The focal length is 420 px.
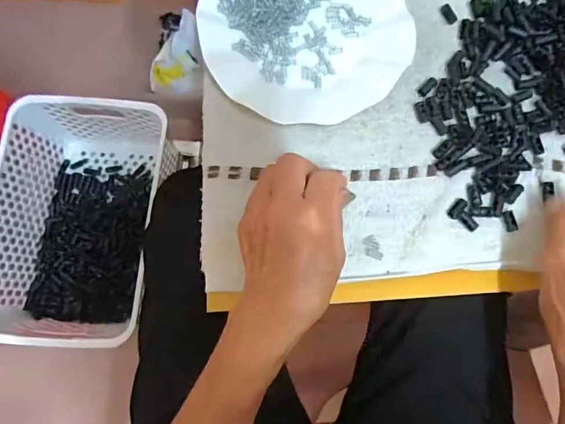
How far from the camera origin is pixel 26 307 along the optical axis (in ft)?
2.016

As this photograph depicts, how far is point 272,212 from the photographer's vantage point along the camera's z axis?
29.9 cm

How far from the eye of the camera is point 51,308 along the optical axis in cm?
61.8

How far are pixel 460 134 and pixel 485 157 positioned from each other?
0.029 metres

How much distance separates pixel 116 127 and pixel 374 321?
1.499ft

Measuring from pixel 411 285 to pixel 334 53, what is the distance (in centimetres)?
22.1

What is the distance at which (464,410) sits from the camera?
1.194 ft

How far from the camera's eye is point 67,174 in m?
0.678

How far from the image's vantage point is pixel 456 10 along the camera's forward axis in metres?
0.382

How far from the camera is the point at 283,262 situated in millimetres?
284

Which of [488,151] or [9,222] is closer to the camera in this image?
[488,151]

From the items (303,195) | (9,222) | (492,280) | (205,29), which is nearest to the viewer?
(303,195)

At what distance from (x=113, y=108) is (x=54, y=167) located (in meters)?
0.148

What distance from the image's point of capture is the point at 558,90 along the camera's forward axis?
0.352 metres

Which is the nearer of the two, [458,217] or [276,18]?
[458,217]

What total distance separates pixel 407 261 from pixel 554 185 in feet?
0.489

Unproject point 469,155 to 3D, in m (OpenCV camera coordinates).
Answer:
(0.163, -0.049, 0.350)

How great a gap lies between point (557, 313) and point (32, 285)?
2.114 feet

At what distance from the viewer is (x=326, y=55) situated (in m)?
0.382

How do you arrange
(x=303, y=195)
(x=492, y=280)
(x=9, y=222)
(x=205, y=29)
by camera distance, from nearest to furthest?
(x=303, y=195) → (x=492, y=280) → (x=205, y=29) → (x=9, y=222)

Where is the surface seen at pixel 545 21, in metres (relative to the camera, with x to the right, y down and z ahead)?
(0.245, -0.178, 0.365)

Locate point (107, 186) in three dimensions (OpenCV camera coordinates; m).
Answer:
(-0.261, -0.039, 0.667)

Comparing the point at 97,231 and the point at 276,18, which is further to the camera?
the point at 97,231
